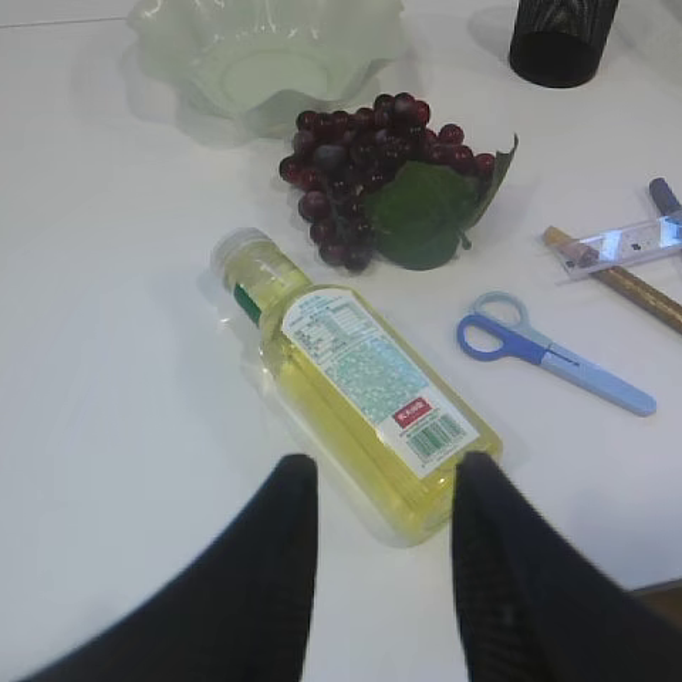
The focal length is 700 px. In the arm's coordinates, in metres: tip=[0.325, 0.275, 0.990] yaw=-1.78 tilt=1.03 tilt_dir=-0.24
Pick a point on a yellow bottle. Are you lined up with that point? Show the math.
Yellow bottle: at (351, 385)
Spot straight below the gripper: below the picture
Error right in the picture ≈ -0.003 m
Error up in the picture ≈ 0.134 m
Picture right, in the arm's axes = (cos(yaw), sin(yaw)) = (cos(-1.78), sin(-1.78)) = (-0.208, -0.978)
Picture up, in the arm's axes = (-sin(yaw), cos(yaw)) = (0.978, -0.208)
Move = error right × picture right + error up × picture up = -0.003 × (-0.208, -0.978) + 0.134 × (0.978, -0.208) = (0.132, -0.025) m
Goal = tip + move = (0.325, 0.275) + (0.132, -0.025) = (0.457, 0.250) m
Length of the move = √(0.132² + (-0.025)²) = 0.134 m
Lined up (within 0.02 m)? 0.134 ≥ 0.02, so no
